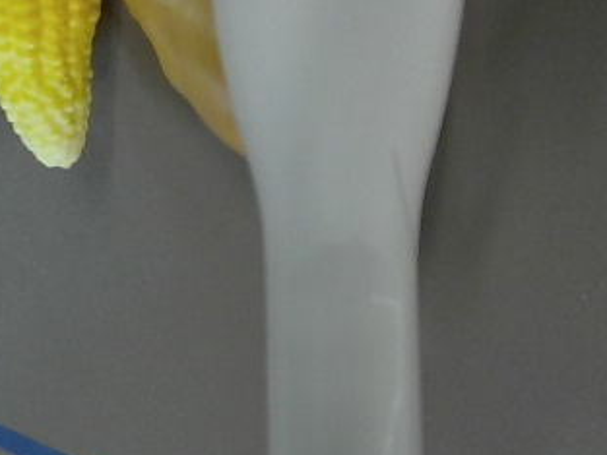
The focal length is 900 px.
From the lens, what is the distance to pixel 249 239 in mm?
241

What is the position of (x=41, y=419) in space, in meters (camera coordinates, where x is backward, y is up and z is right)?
(-0.306, -0.065, -0.089)

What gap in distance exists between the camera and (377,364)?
135mm

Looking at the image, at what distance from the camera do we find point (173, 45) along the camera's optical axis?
19.0 cm

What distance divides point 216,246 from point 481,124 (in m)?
0.084

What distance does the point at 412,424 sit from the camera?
139 mm

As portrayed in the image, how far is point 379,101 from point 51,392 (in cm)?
20.2

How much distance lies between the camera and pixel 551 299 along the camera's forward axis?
207 millimetres

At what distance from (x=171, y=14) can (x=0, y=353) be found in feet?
0.540

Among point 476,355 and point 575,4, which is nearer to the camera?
point 575,4

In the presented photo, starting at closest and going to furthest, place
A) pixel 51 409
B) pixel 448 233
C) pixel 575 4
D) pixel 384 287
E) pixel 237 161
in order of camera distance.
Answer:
pixel 384 287 < pixel 575 4 < pixel 448 233 < pixel 237 161 < pixel 51 409

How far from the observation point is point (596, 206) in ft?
0.640

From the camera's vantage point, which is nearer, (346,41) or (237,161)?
(346,41)

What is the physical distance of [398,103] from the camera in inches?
5.44

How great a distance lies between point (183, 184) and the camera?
244mm

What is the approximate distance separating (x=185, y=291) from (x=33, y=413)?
89mm

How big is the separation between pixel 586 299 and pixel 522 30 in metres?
0.062

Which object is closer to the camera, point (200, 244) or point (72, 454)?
point (200, 244)

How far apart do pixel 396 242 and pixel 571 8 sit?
0.254ft

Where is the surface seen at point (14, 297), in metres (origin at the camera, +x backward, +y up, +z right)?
(-0.292, -0.023, -0.095)

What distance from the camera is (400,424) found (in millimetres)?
136

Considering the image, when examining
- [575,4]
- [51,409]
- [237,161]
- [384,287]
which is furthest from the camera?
[51,409]

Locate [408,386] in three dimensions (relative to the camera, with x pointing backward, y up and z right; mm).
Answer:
(-137, -24, 16)
